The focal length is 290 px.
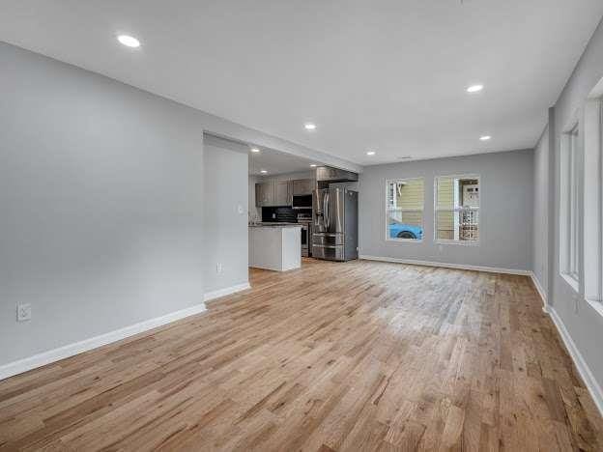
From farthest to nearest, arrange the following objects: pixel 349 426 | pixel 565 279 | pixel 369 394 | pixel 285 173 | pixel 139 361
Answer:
pixel 285 173
pixel 565 279
pixel 139 361
pixel 369 394
pixel 349 426

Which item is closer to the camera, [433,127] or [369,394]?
[369,394]

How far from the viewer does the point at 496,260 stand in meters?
5.98

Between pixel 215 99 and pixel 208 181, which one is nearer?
pixel 215 99

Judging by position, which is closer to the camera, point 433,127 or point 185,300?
point 185,300

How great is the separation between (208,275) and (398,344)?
2.60 meters

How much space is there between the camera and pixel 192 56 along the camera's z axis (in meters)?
2.38

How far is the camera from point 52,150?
93.1 inches

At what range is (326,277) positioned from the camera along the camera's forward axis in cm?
547

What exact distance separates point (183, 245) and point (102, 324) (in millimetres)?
1064

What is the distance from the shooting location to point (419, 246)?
6.86 metres

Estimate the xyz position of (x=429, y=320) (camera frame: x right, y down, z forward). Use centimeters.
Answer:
(142, 105, 324)

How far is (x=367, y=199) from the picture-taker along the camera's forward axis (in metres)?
7.60

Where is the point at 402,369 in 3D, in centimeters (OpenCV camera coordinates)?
(76, 109, 221)

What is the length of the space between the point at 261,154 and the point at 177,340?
374 cm

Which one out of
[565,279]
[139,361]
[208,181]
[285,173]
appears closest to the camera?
[139,361]

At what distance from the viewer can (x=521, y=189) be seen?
570 cm

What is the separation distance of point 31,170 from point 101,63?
1.05 m

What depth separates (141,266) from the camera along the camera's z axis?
2.97 meters

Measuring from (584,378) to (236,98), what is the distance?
3836mm

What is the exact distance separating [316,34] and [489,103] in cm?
242

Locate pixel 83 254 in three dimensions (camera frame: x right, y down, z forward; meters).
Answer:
(-1.90, 0.25, 2.55)

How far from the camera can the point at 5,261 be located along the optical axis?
2.14 metres
